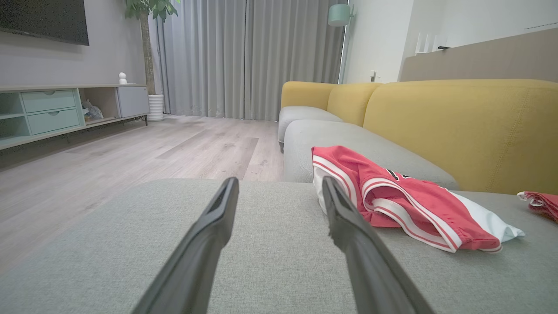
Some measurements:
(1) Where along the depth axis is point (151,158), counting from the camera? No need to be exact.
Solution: The depth is 1.6 meters.
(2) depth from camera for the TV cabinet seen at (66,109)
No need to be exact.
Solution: The TV cabinet seen at (66,109) sits about 1.6 meters away.
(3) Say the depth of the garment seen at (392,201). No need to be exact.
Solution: It's 0.3 meters away.
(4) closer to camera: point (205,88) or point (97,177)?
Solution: That would be point (97,177).
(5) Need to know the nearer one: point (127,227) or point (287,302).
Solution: Going with point (287,302).
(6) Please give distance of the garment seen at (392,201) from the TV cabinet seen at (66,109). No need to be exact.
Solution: Just about 2.3 meters.
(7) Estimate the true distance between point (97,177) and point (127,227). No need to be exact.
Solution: 1.3 meters
